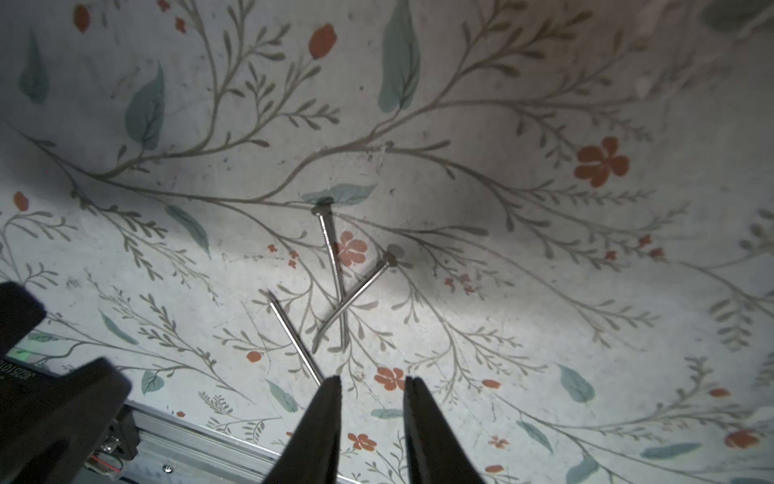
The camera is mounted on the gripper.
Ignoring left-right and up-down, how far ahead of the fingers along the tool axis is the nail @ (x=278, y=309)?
3.9 cm
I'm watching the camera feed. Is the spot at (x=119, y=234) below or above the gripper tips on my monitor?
above
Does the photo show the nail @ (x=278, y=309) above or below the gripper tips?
above
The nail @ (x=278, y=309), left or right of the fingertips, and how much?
left by 4.8 cm
